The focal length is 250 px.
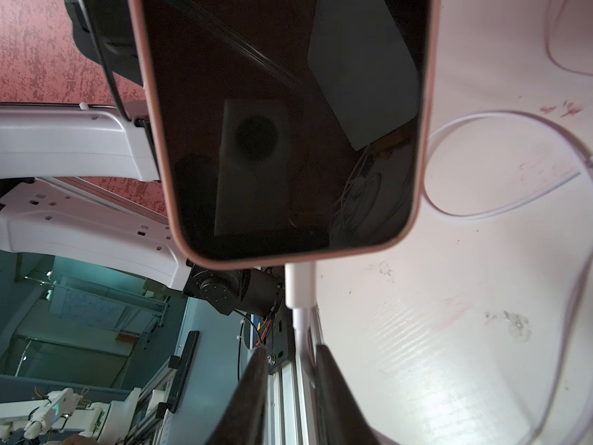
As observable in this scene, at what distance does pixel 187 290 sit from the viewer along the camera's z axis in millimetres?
319

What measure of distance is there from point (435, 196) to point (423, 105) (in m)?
0.201

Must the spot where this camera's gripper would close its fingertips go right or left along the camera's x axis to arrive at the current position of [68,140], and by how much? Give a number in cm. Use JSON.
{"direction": "left", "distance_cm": 18.4}

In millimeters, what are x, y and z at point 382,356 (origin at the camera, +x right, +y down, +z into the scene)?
(76, 110, 226)

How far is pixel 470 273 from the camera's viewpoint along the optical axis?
19.6 centimetres

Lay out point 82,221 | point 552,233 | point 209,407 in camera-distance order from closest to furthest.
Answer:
point 552,233 < point 82,221 < point 209,407

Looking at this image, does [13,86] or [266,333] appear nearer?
[266,333]

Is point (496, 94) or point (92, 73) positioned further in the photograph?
point (92, 73)

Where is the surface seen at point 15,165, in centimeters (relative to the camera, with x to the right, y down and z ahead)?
(-24.2, -4.6, 20.4)

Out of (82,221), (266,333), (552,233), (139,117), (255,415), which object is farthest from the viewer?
(266,333)

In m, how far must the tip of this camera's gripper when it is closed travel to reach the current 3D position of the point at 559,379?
0.154

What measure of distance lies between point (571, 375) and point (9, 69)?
32.15 inches

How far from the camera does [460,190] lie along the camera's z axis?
226 millimetres

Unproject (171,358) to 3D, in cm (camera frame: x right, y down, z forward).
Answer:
(-34.4, 34.7, 68.0)

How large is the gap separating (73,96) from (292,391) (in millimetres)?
631

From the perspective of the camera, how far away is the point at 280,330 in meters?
0.347

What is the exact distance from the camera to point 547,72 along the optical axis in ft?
0.675

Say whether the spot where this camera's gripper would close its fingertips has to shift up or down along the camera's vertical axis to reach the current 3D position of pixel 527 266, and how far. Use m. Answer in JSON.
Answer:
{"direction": "up", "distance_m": 0.022}

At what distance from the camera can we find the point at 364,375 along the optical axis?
0.232 metres

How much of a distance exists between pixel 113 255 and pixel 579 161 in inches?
16.24

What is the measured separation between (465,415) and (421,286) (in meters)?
0.084

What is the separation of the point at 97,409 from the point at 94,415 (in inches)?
0.59

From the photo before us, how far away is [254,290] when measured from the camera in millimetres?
367

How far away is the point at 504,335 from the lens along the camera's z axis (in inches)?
6.54

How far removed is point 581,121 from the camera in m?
0.176

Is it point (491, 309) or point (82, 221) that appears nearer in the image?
point (491, 309)

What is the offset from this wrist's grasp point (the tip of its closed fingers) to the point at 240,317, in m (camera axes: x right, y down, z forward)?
(-0.106, 0.122, 0.387)
